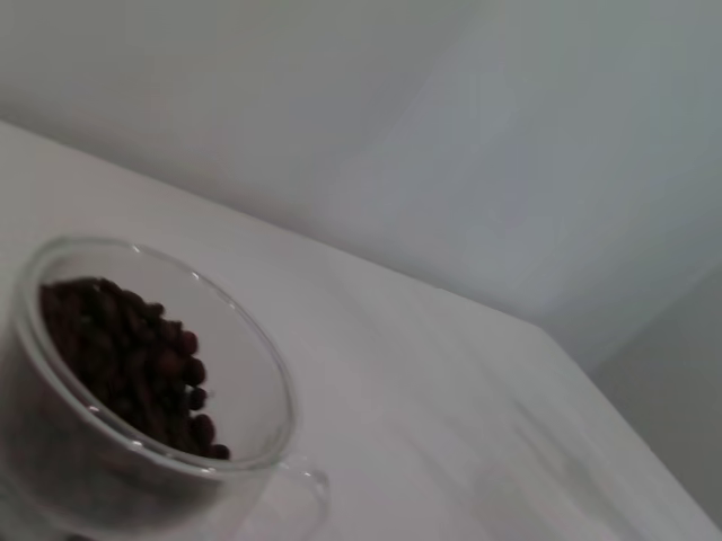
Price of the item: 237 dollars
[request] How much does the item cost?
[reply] 237 dollars
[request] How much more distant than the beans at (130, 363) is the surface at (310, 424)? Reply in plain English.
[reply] Looks like 16.6 centimeters.
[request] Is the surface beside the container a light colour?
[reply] Yes, it's whitish.
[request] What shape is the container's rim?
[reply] The rim is round, looking like an oval from this angle.
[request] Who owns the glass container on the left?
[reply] I can't tell from the photo who owns it.
